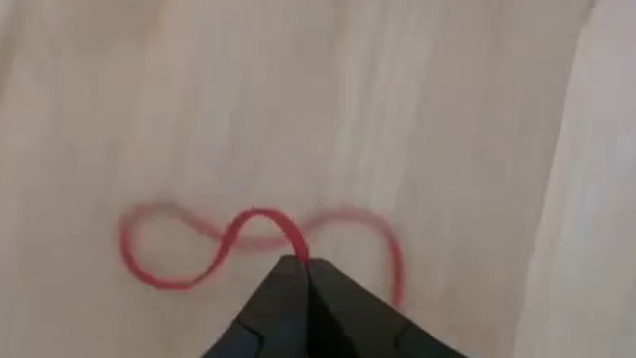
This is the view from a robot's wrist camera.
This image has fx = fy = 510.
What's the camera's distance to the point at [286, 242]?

approx. 168 mm

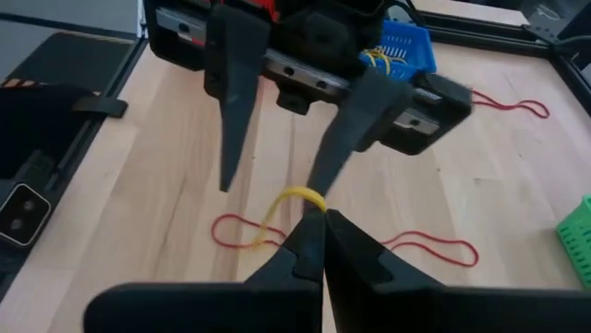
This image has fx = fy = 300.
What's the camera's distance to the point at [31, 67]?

approx. 1455 mm

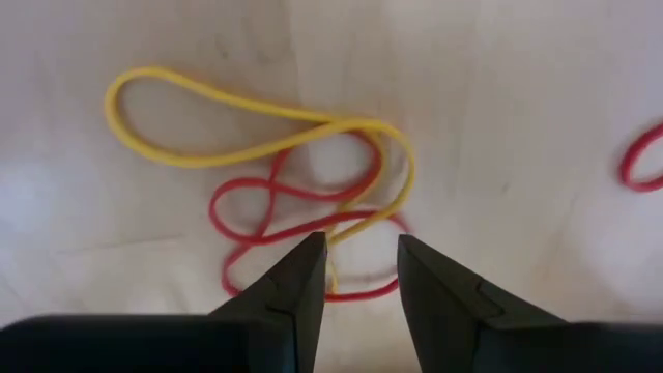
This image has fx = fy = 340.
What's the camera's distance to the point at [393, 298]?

approx. 146 mm

